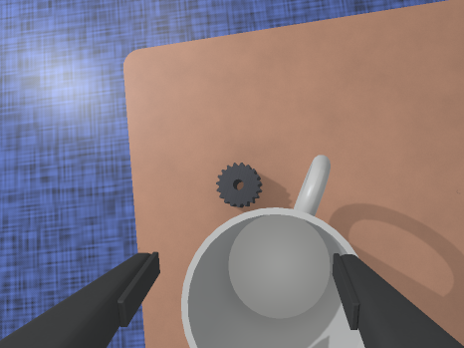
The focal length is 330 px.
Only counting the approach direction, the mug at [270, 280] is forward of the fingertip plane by 10.1 cm.
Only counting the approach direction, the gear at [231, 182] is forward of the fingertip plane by 11.2 cm.
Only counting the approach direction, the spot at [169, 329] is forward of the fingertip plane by 9.4 cm.
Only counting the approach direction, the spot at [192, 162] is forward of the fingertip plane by 14.0 cm.
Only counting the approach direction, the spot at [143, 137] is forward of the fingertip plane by 14.9 cm.
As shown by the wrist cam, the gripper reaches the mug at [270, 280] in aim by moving down.
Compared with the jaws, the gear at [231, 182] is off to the left.
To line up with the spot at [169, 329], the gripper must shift left.
